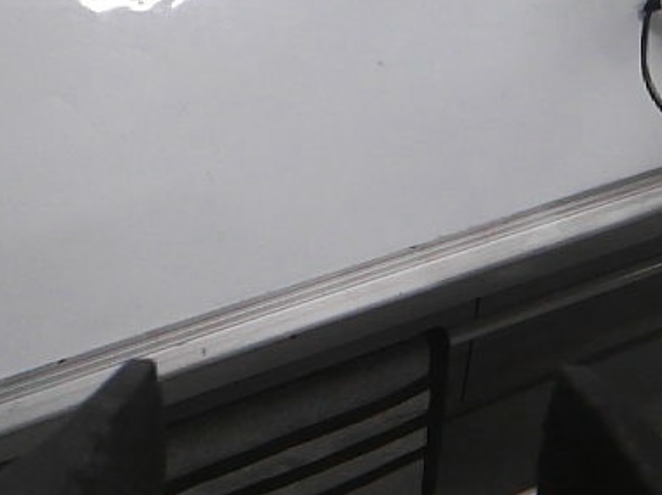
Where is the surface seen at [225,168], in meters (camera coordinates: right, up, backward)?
(-0.038, 0.029, -0.312)

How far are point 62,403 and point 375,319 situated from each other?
12.2cm

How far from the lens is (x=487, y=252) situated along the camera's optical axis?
1.149 feet

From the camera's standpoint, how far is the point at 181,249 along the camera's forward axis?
1.034 feet

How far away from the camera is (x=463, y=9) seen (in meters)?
0.323

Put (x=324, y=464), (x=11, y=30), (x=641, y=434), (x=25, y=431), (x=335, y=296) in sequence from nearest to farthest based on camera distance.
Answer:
(x=641, y=434) < (x=11, y=30) < (x=25, y=431) < (x=335, y=296) < (x=324, y=464)

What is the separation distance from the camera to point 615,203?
363 millimetres

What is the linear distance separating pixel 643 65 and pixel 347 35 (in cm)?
13.0

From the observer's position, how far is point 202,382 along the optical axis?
1.112 ft

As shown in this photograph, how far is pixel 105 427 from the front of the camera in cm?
9.3

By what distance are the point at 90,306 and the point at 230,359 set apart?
0.055 metres

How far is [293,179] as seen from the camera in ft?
1.053

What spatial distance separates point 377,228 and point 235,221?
56 millimetres

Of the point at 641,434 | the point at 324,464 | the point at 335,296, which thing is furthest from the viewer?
the point at 324,464

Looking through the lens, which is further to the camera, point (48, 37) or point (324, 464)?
point (324, 464)

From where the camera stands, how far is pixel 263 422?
1.436 ft

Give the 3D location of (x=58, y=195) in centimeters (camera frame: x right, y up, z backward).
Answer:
(-9.3, 1.8, -29.8)

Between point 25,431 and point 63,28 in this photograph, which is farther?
point 25,431

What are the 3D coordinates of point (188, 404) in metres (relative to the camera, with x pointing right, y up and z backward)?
(-0.065, -0.072, -0.408)

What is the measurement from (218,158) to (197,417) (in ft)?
0.510

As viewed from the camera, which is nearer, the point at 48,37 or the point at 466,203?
the point at 48,37

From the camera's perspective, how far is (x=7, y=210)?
0.294 metres

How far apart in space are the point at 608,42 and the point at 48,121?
0.219 metres
